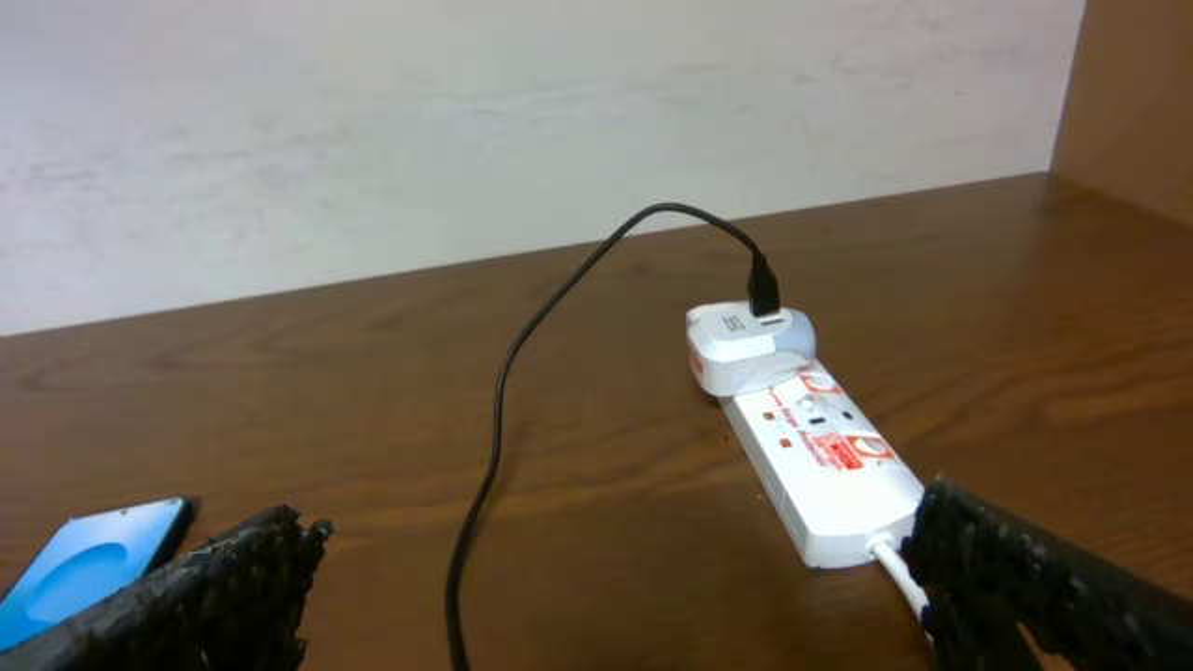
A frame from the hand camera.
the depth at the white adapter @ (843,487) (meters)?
0.279 m
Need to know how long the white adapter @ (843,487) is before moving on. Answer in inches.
5.9 in
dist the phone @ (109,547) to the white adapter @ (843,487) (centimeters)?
38.6 cm
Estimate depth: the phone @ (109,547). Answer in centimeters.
32.7 cm
